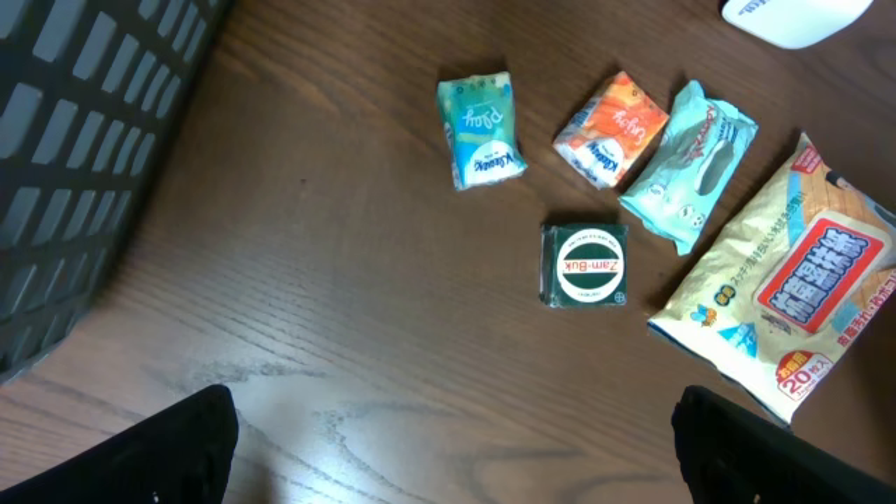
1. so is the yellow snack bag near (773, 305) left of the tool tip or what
No.
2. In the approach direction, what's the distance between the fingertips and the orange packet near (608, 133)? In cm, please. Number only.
26.5
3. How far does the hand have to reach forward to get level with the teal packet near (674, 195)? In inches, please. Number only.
10.0
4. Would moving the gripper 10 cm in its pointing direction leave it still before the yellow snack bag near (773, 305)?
Yes.
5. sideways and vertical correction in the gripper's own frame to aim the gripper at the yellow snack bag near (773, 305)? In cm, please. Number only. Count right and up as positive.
(+24.6, -11.5)
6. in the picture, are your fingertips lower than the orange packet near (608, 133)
Yes.
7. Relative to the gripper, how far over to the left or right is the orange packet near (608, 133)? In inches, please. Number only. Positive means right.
+4.5
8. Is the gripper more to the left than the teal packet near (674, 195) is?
Yes.
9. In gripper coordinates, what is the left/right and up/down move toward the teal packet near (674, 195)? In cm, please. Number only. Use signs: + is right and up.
(+16.7, -3.8)
